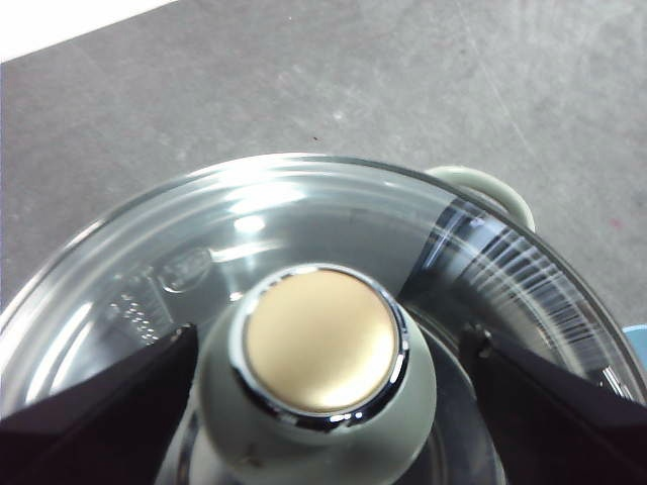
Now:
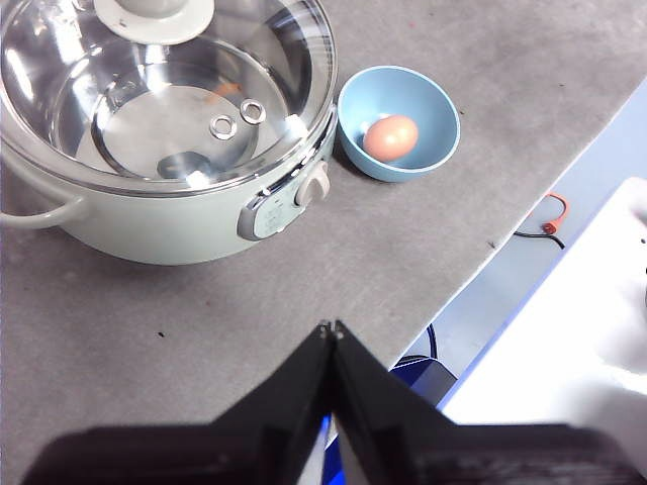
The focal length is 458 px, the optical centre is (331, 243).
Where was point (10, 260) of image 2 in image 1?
out of view
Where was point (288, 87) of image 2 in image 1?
hidden
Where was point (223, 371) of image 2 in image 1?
out of view
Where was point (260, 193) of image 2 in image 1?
out of view
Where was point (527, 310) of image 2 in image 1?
out of view
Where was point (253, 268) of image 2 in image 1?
out of view
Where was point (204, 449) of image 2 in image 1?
on the gripper
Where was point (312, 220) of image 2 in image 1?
out of view
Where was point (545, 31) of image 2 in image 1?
out of view
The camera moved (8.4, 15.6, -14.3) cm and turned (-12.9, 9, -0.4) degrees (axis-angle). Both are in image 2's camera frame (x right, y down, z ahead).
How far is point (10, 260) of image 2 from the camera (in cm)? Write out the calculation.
Same point in image 1: out of view, so can't triangulate
Estimated depth ~ 37.2 cm
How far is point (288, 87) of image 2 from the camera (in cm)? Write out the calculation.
Same point in image 1: hidden, so can't triangulate
Estimated depth ~ 39.8 cm
